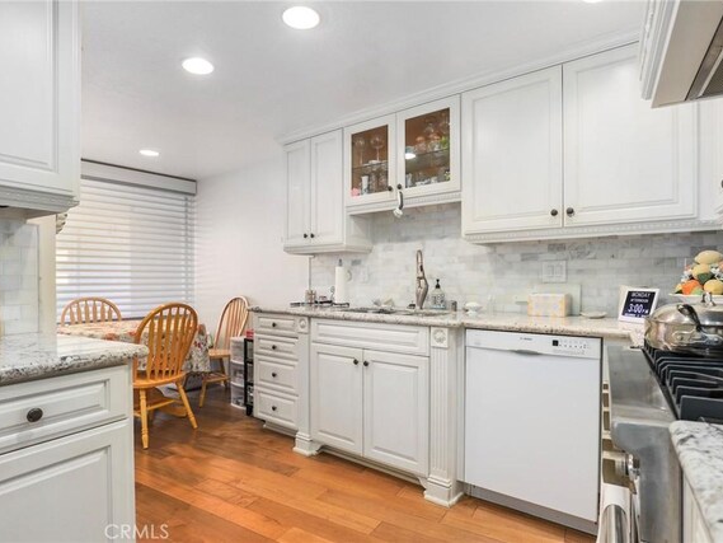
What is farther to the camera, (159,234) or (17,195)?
(159,234)

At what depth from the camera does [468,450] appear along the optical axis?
6.92ft

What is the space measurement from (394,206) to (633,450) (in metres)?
2.18

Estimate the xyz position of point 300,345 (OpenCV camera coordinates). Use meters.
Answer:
(-0.41, 0.49, 2.76)

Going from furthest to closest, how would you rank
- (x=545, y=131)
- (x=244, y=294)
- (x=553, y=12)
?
1. (x=244, y=294)
2. (x=545, y=131)
3. (x=553, y=12)

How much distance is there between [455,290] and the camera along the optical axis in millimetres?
2739

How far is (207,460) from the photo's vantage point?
259cm

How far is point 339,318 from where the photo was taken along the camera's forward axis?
2.52m

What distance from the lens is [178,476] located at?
239 cm

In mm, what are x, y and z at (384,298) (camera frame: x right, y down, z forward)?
(171, 200, 3098)

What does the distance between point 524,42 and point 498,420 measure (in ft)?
5.98

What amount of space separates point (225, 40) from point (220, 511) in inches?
89.5

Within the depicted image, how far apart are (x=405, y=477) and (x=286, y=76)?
2.34 meters

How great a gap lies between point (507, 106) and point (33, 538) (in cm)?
255

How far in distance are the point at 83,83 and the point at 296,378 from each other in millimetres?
2178

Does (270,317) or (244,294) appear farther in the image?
(244,294)

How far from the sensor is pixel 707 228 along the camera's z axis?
1767 millimetres

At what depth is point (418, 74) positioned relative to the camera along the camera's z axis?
90.2 inches

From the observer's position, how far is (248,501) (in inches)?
83.2

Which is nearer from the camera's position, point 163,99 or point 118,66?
point 118,66

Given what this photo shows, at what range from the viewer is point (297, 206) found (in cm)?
321

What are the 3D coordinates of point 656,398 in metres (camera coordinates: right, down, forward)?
(0.51, 0.22, 0.71)

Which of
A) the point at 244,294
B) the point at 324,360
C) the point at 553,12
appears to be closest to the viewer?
the point at 553,12
